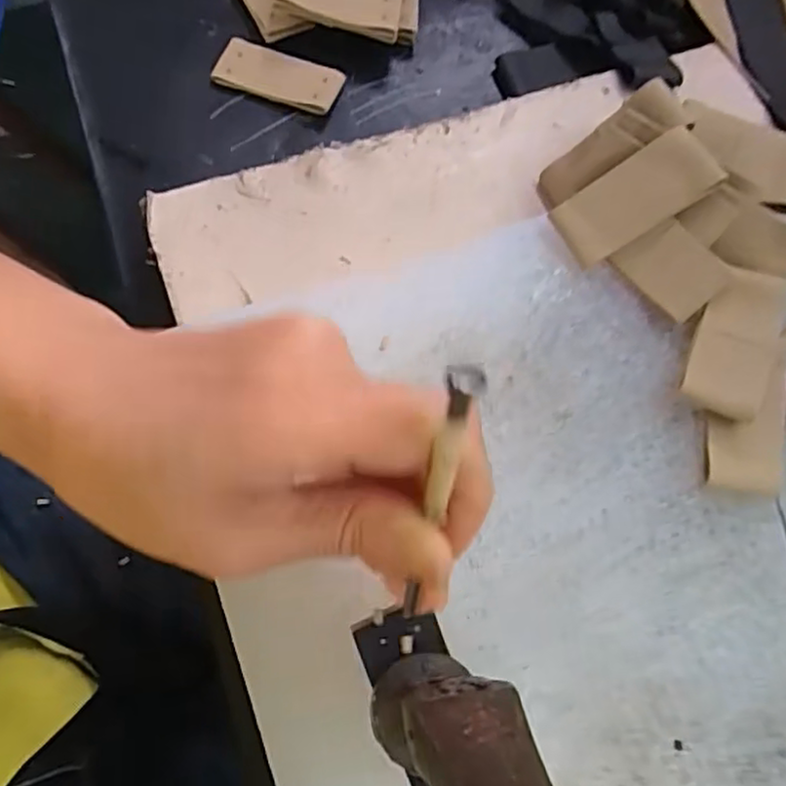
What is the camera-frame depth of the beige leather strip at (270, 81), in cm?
33.1
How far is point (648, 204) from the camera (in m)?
0.251
